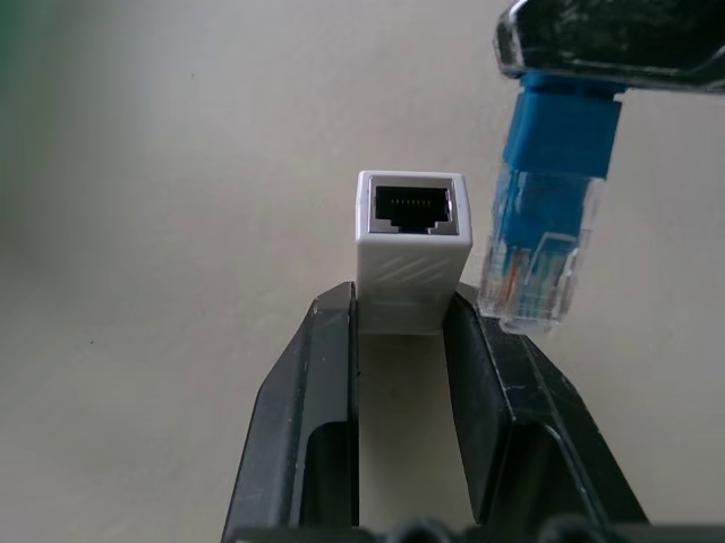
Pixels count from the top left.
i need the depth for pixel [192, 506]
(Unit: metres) 0.090
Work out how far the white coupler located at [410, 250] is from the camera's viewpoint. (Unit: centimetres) 7.8
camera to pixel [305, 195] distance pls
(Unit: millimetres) 123
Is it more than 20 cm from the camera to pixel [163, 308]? No.
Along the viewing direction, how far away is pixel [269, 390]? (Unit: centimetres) 6.7
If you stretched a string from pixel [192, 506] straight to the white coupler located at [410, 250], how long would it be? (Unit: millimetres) 68
